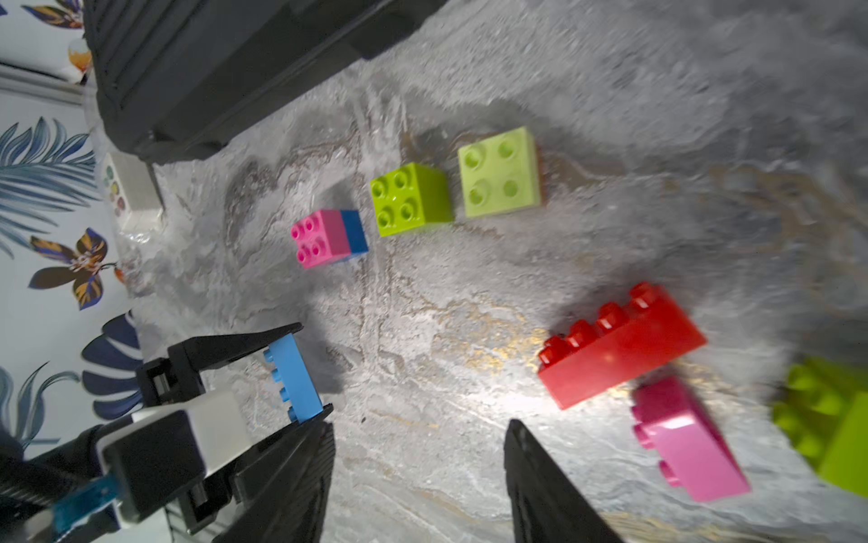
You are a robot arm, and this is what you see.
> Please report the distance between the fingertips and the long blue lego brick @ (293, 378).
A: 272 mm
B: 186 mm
B
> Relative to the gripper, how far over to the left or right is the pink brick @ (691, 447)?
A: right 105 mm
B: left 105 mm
A
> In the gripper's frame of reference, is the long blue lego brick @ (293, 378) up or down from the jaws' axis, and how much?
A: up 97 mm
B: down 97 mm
B
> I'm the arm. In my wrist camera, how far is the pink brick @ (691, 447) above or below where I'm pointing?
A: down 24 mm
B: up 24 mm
A
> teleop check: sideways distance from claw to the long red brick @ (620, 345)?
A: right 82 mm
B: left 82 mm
A
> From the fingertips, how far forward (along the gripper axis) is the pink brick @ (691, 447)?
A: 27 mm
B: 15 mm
B
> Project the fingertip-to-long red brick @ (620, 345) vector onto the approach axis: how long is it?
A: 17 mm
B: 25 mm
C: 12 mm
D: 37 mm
D
